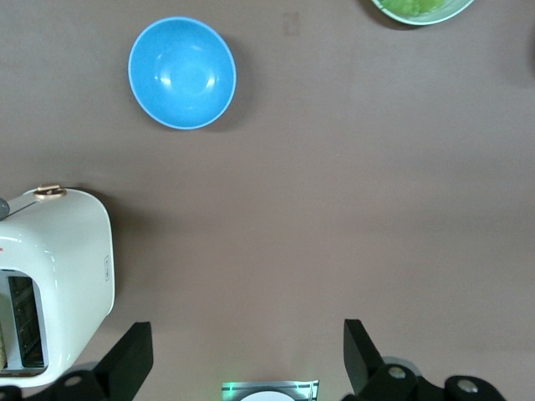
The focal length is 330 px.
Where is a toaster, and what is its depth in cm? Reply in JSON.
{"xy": [56, 251], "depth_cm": 37.6}
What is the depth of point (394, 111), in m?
0.50
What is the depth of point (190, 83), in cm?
45.3
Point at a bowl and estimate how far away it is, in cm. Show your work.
Position in the image: (180, 62)
Opposite edges: (144, 110), (219, 36)
Size in pixels = √((219 - 144)² + (110 - 36)²) = 105 px
True size ≈ 13.5 cm
Distance = focal length × true size / size in pixels = 330 × 13.5 / 105 = 42.4 cm
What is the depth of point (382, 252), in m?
0.57
